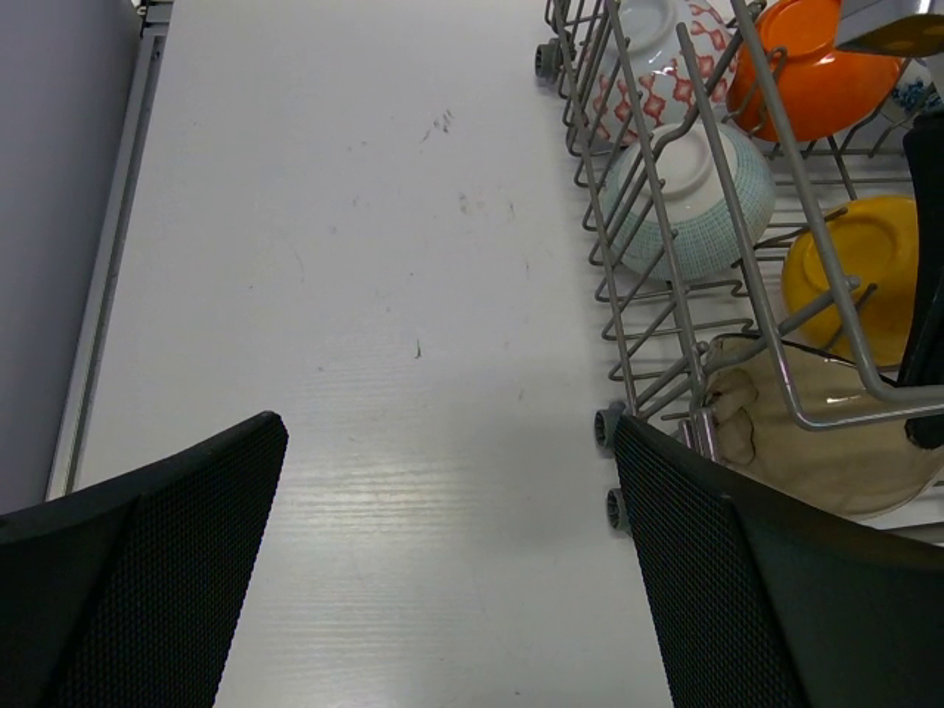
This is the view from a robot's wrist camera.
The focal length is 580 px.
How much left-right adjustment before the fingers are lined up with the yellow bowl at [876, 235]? 9.5 in right
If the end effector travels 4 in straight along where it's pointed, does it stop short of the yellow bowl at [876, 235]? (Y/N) Y
